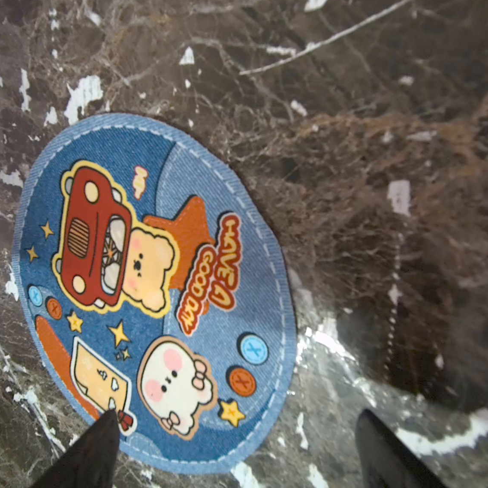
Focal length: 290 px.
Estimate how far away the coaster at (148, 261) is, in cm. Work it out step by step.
Actual size: about 18.1 cm
Edges: (57, 136), (253, 450)
Size in the image = sqrt((253 - 57)^2 + (450 - 136)^2) = 370 px
Distance = focal length * actual size / size in the image = 290 * 18.1 / 370 = 14.2 cm
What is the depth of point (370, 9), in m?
0.092
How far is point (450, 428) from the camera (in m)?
0.104
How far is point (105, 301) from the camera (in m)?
0.162
